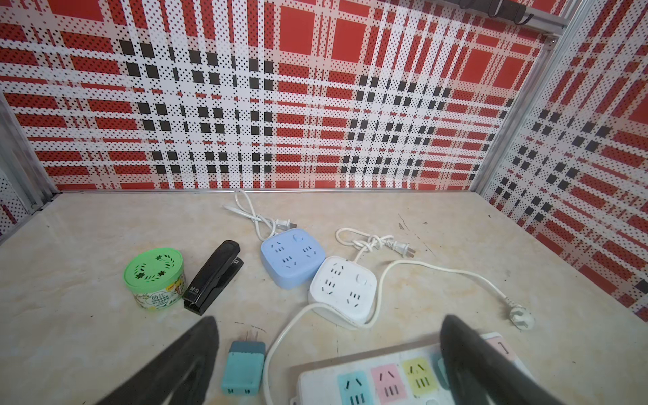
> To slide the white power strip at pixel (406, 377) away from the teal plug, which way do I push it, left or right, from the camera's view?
right
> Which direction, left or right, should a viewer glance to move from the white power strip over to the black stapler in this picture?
left
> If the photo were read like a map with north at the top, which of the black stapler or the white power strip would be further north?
the black stapler
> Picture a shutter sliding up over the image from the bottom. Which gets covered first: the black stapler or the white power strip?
the white power strip
